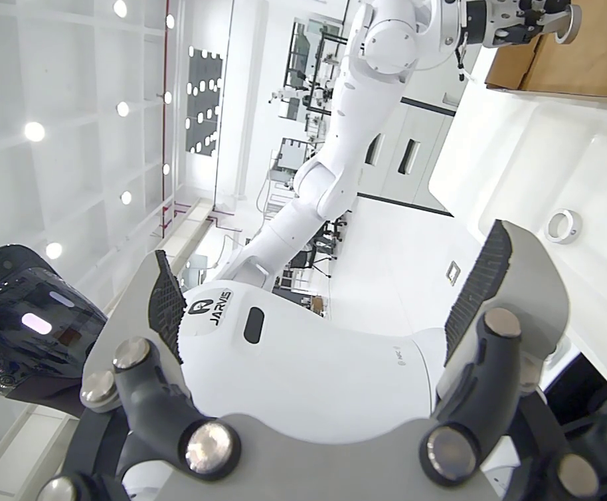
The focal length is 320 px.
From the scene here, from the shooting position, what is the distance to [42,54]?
3.491 meters

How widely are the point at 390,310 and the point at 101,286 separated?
442.0cm

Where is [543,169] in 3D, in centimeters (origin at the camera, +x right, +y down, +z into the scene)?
(39.0, -13.2, 47.1)

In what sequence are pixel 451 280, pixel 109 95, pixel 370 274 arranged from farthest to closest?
pixel 109 95
pixel 370 274
pixel 451 280

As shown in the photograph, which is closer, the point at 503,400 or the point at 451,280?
the point at 503,400

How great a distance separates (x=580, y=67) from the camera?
41.5 cm

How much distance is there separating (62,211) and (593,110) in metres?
5.330

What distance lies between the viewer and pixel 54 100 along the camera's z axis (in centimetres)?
381.1

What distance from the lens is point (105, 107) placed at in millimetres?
4573

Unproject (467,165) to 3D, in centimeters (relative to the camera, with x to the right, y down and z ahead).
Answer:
(39.7, -20.9, 73.8)

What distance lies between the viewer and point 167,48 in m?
5.483

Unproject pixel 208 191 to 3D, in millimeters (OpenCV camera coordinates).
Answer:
(-2027, -1222, 6752)

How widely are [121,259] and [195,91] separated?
326.3cm

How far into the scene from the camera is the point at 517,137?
1.795 ft

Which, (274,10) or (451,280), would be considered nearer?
(451,280)

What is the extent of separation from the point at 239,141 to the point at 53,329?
20.443 ft

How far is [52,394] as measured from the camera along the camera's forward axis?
1.511ft

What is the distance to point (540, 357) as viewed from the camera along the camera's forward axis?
0.228 feet

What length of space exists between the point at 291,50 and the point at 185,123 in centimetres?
242.4

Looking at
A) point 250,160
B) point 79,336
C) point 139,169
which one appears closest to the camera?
point 79,336

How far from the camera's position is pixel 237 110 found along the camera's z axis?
5967 mm

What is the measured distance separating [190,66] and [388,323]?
5.614 meters
